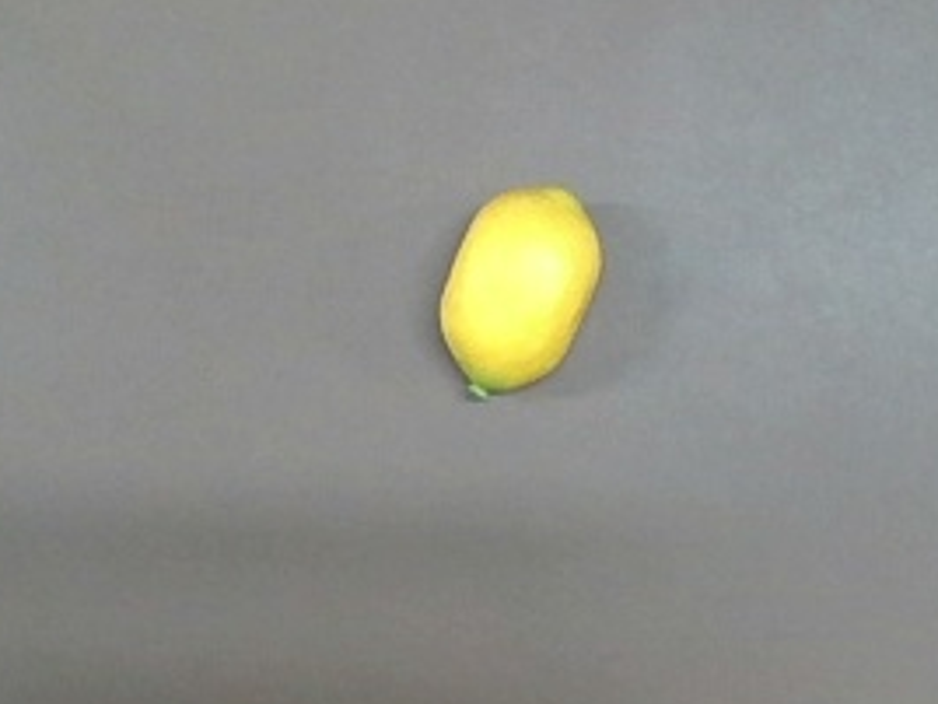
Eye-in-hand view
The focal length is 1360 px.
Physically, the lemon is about 0.092 m in length.
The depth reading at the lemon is 0.531 m.
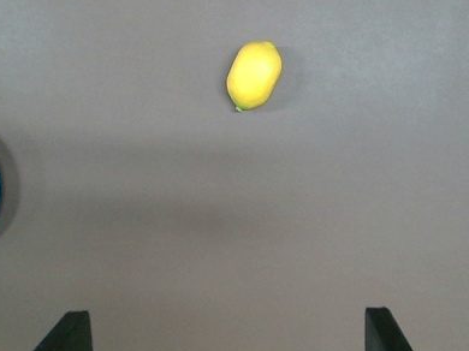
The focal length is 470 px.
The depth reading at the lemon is 0.540 m.
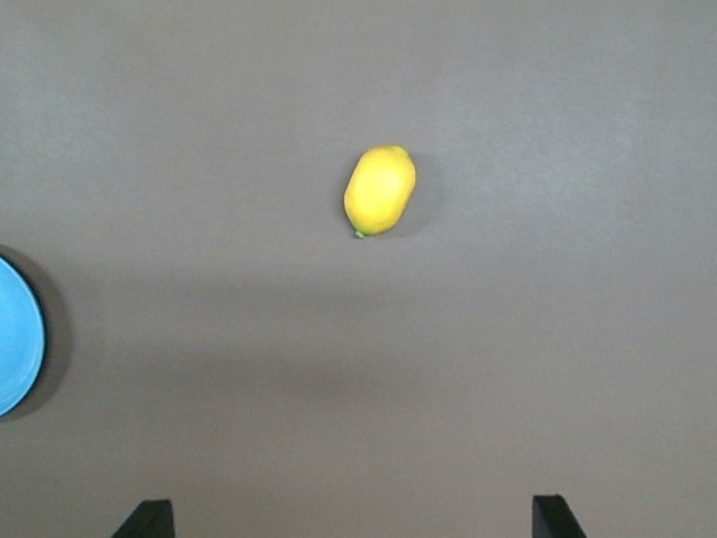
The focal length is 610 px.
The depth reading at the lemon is 0.541 m.
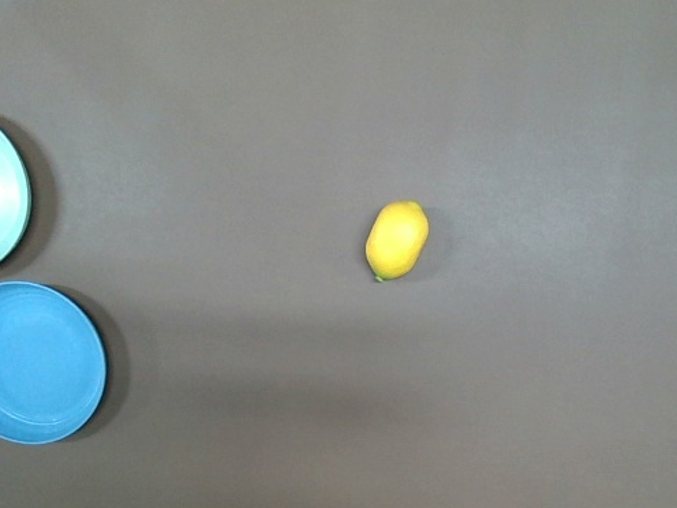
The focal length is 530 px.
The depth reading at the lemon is 0.535 m.
